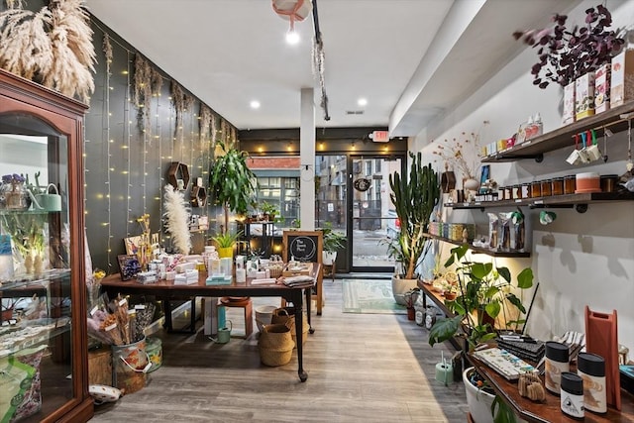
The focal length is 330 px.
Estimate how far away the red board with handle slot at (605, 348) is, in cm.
119.7
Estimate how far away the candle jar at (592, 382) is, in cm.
112.8
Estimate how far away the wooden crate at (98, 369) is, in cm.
237.1
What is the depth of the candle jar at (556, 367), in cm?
127.0
